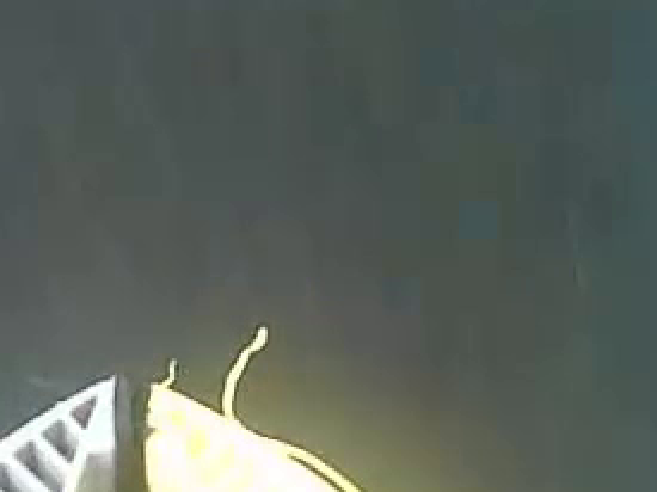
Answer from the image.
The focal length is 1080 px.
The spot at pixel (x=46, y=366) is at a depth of 0.204 m.
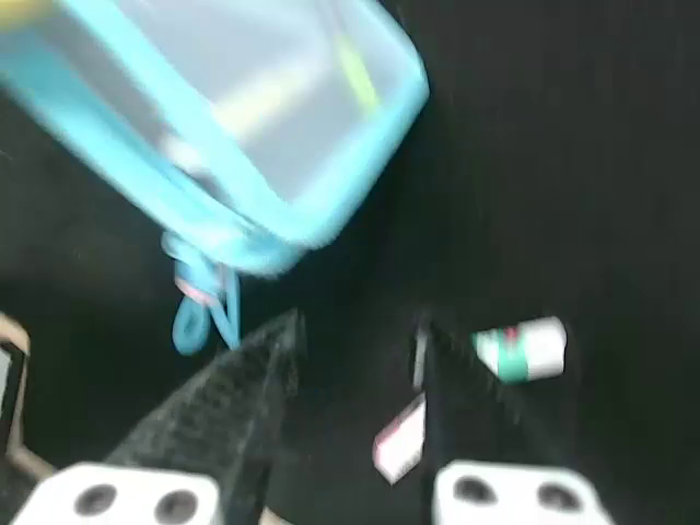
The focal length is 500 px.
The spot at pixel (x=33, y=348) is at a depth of 0.281 m.
